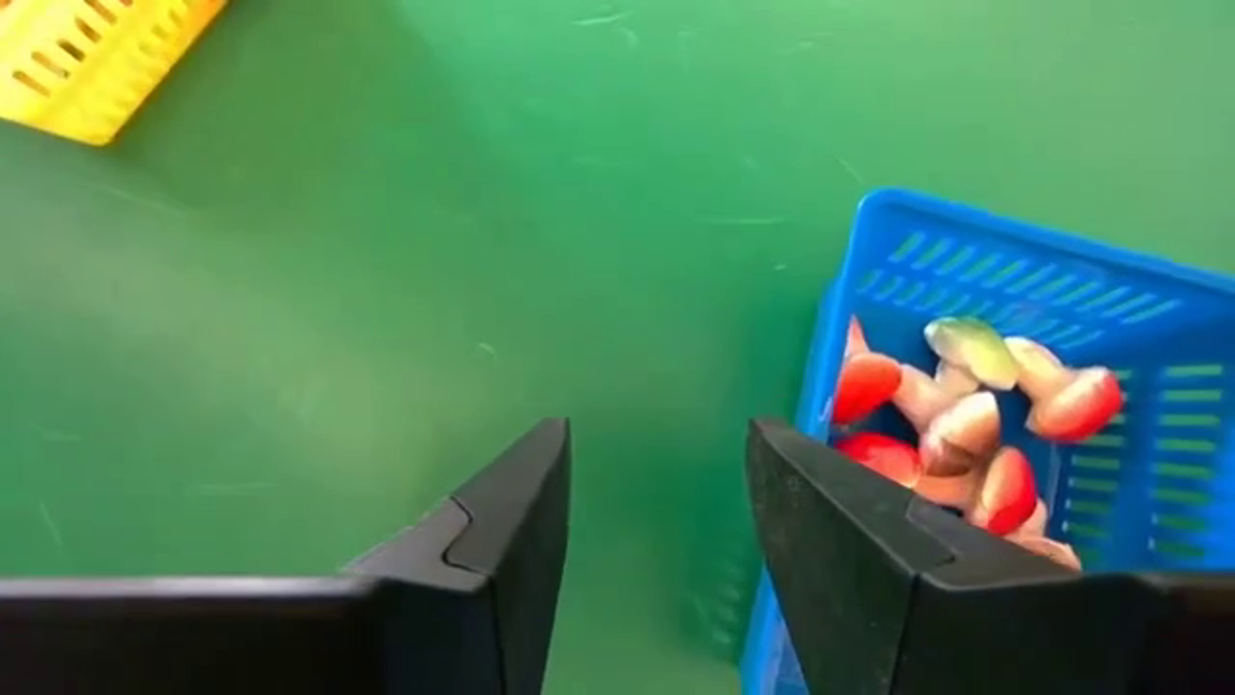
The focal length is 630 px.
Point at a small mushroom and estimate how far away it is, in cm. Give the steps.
Pixel: (1073, 394)
Edges: (1040, 436), (1066, 367)
Size in the image = sqrt((1066 - 1040)**2 + (436 - 367)**2) = 74 px
Physical size ~ 2.2 cm
Depth = focal length * physical size / size in the image = 630 * 2.2 / 74 = 18.7 cm
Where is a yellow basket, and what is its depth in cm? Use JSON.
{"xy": [91, 51], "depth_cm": 18.1}
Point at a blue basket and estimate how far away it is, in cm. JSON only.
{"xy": [1129, 311], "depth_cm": 17.7}
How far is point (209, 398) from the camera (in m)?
0.20
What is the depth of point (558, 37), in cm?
22.7
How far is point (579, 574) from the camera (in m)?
0.20
